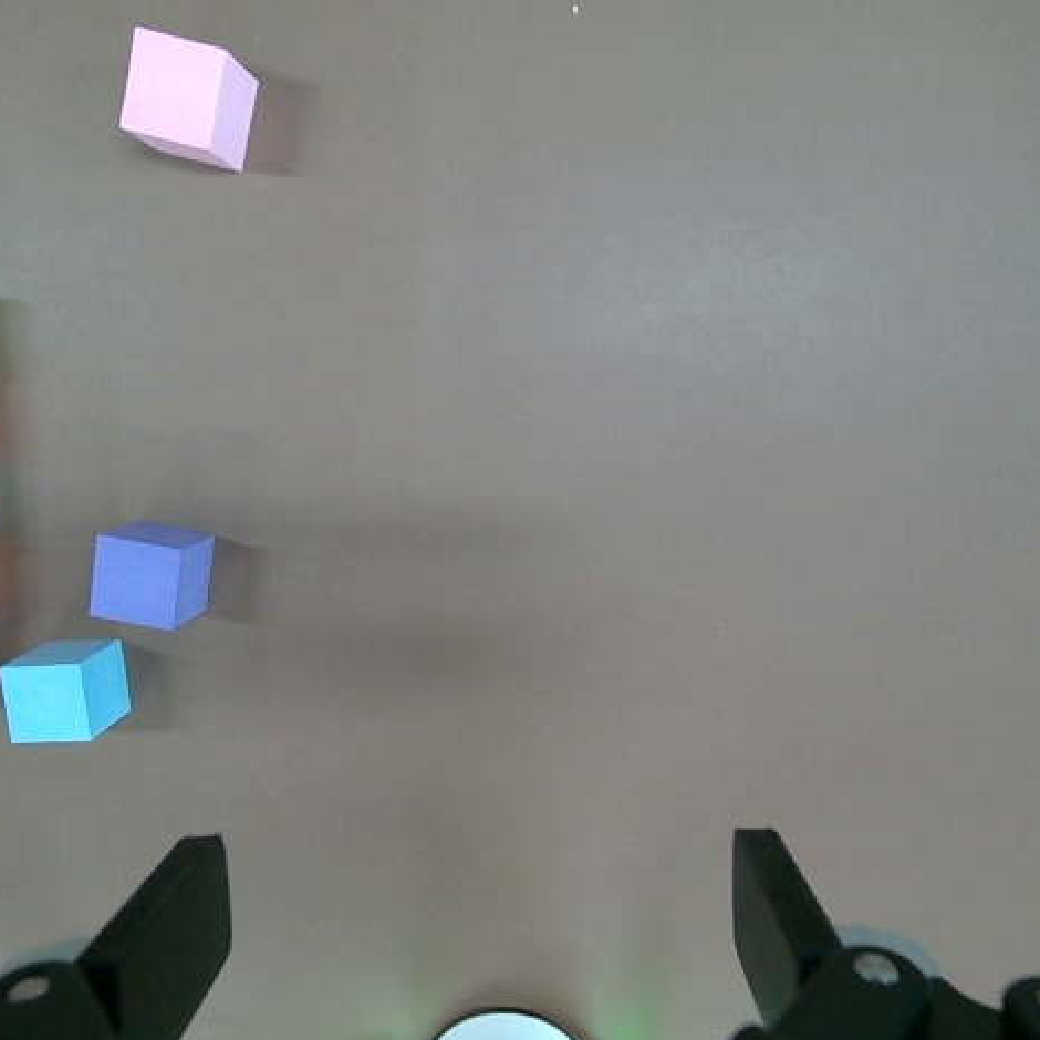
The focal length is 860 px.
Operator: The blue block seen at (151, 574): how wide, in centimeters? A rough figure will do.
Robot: 8
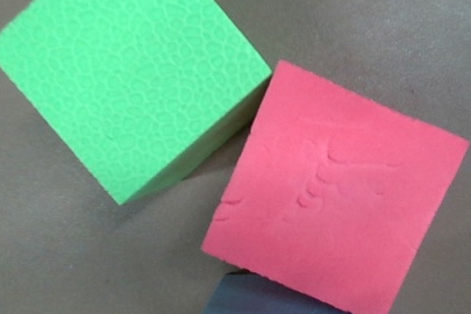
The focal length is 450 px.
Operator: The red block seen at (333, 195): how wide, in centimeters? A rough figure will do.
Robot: 6
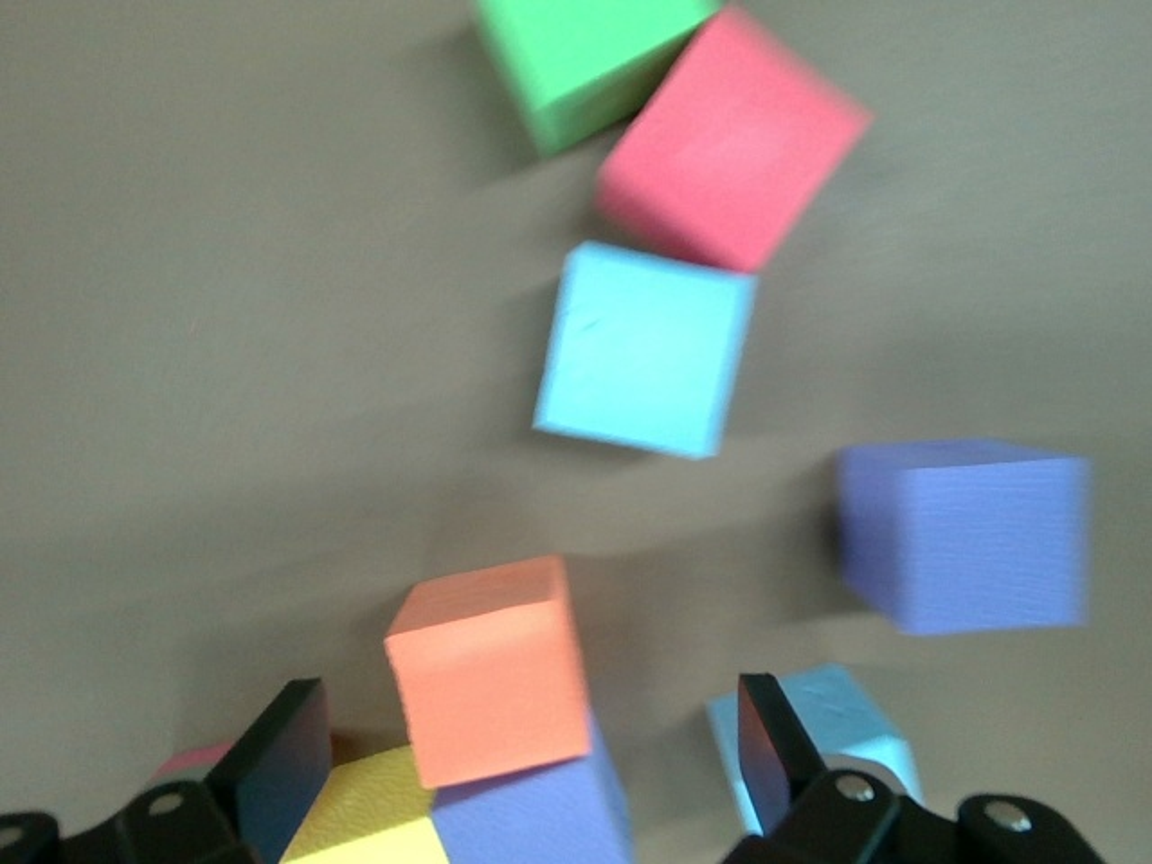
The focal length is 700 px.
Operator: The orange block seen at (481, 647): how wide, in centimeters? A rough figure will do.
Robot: 6
